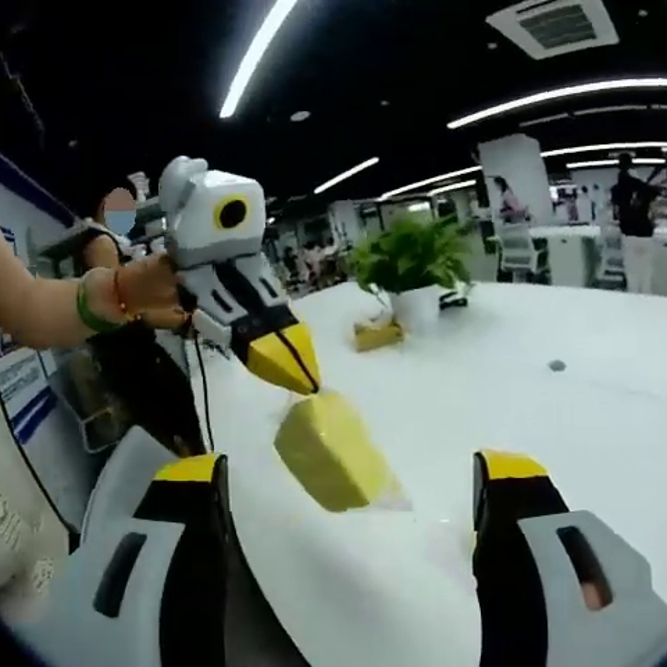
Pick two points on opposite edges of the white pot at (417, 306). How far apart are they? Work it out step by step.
True size ≈ 12.9 cm
Edges: (395, 315), (438, 307)
Apparent size = sqrt((438 - 395)^2 + (315 - 307)^2) = 44 px
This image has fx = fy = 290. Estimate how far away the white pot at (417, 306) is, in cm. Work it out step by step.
Depth = focal length * true size / apparent size = 290 * 12.9 / 44 = 85.0 cm
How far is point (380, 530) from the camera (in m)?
0.277
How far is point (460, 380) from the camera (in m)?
0.542
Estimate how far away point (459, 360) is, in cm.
61.4
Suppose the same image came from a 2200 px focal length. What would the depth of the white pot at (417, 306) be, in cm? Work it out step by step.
Depth = focal length * true size / apparent size = 2200 * 12.9 / 44 = 645.0 cm
